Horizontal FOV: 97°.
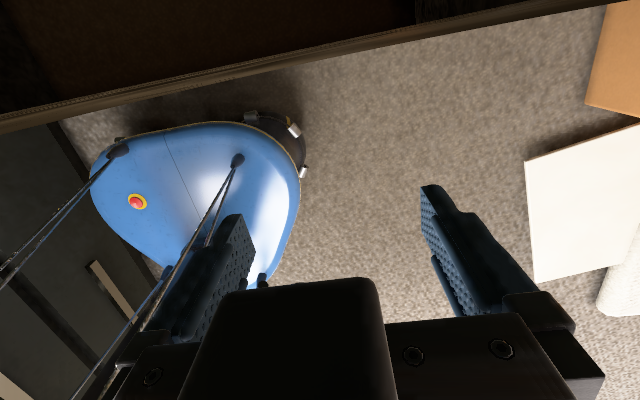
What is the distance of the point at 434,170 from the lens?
972 mm

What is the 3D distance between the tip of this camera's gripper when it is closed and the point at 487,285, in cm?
8.6

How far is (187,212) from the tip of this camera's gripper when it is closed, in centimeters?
71.0

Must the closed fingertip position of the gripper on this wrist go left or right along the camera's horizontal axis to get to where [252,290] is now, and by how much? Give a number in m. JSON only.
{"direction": "left", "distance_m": 0.020}

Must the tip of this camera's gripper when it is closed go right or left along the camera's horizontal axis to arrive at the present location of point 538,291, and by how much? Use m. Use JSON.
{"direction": "right", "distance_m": 0.053}

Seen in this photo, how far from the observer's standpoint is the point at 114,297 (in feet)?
3.216

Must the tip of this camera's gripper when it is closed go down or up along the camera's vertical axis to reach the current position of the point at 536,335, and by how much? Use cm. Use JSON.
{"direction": "down", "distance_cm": 2.1}

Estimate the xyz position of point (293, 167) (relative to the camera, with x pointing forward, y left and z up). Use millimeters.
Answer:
(714, 66, 81)

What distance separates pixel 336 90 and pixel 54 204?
0.907 meters

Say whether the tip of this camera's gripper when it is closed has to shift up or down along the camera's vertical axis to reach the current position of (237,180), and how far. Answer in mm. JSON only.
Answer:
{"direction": "up", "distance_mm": 61}

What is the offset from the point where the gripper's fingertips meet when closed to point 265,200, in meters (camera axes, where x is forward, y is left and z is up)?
(0.583, 0.148, 0.011)

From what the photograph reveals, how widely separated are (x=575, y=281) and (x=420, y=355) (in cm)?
156.5

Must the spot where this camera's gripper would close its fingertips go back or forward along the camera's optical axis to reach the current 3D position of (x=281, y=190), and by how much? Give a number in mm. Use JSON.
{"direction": "forward", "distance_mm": 567}

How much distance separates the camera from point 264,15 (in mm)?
774

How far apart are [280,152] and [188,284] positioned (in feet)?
1.963

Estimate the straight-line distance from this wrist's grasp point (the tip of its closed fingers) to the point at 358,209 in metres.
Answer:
0.910

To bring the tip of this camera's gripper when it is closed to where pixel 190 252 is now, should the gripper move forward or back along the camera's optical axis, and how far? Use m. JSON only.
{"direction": "forward", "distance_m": 0.608}

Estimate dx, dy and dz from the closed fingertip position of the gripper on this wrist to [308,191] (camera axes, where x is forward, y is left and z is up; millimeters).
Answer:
(870, 48, 42)

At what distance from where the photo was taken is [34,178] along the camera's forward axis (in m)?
0.806

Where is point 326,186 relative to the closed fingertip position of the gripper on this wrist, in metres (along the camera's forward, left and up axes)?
(0.858, -0.017, 0.060)
